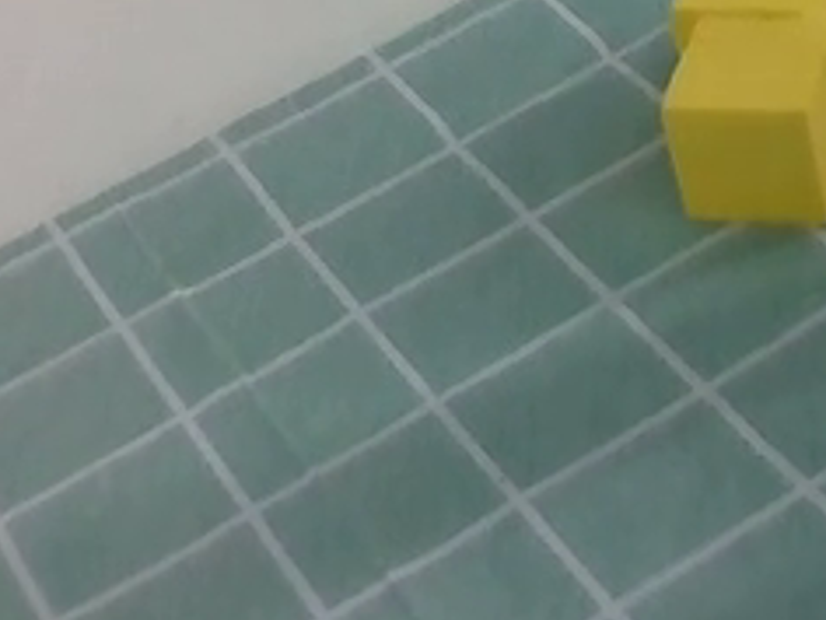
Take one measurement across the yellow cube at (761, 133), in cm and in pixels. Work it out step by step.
True span ≈ 4.8 cm
Endpoints: (761, 19), (761, 222)
Span in pixels = 222 - 19 = 203 px
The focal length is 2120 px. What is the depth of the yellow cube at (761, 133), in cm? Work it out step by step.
Distance from the camera = focal length × true span / span in pixels = 2120 × 4.8 / 203 = 50.1 cm
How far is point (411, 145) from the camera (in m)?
0.566
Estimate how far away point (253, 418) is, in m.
0.502
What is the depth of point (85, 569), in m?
0.479
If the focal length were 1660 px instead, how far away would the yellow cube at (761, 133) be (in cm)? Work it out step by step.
Distance from the camera = focal length × true span / span in pixels = 1660 × 4.8 / 203 = 39.3 cm
